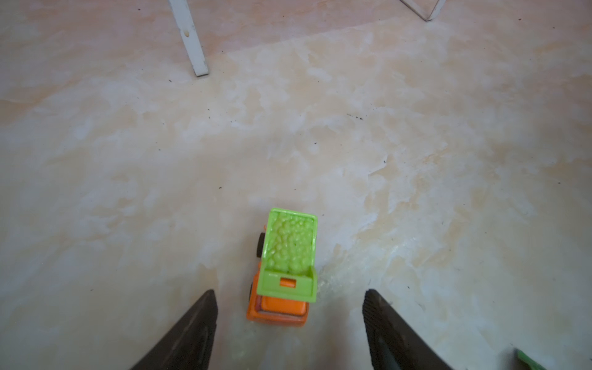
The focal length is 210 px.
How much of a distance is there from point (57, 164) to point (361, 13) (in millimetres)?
331

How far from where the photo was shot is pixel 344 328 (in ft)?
0.36

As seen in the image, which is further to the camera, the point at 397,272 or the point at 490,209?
the point at 490,209

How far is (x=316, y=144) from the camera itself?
162 mm

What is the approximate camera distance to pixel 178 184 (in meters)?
0.14

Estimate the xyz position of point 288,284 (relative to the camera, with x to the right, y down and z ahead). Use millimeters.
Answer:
(-1, 43, 91)

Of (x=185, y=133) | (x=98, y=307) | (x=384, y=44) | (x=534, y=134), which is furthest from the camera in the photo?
(x=384, y=44)

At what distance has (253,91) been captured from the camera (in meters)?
0.18

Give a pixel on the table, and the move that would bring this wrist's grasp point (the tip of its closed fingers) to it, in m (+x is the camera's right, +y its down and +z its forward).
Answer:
(416, 160), offset (0.098, -0.065, 0.067)

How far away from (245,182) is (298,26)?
0.19 meters

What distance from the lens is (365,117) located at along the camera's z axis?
0.18 m

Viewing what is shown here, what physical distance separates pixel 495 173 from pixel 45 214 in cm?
31.0

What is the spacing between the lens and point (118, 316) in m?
0.10

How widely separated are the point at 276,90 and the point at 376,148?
9.9cm

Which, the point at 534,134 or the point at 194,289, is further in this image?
the point at 534,134

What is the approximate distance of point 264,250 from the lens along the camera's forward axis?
0.10 meters

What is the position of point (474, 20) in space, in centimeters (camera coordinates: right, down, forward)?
(23.8, -19.4, 26.9)

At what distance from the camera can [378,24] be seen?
0.25 m
